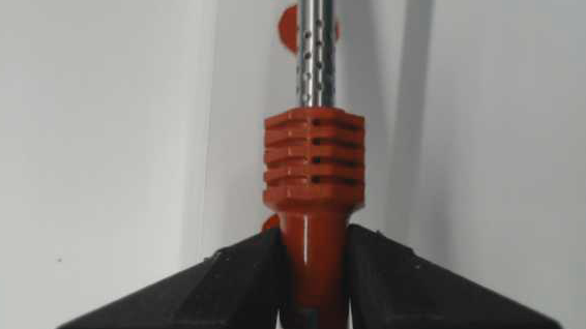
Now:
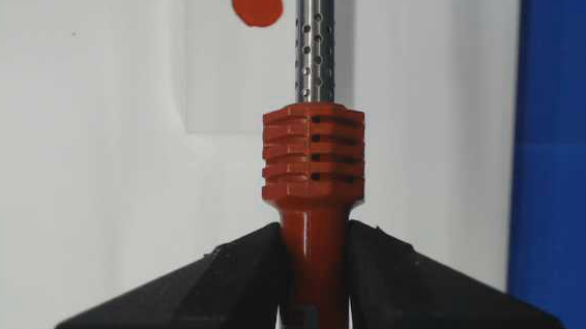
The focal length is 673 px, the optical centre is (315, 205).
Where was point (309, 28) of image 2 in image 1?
moved
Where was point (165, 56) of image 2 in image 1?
[187, 247]
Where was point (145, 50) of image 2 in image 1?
[162, 239]
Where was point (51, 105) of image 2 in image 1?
[38, 304]
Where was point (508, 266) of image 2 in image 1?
out of view
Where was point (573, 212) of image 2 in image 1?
out of view
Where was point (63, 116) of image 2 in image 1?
[53, 318]
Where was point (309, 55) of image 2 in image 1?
moved
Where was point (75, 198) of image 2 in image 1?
out of view
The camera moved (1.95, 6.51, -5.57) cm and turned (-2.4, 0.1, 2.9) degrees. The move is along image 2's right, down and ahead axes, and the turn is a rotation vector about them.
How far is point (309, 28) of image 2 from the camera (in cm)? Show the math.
Same point in image 1: it moved, so can't triangulate
Depth by eye ≈ 15.6 cm
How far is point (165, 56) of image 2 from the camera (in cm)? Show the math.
Same point in image 1: (187, 247)
Lens distortion: small
Without the rotation = (187, 247) rotated by (2.4, -0.1, -2.9) degrees = (188, 225)
Disparity in y = 225 − 56 = 169 px
Pixels from centre = 225 − 205 = 20 px
Depth = (focal length × move down − pixels from centre × move ahead) ÷ disparity = (673 × 6.51 − 20 × (-5.57)) ÷ 169 = (4381.23 − (-111.4)) ÷ 169 = 4492.63 ÷ 169 = 26.6 cm
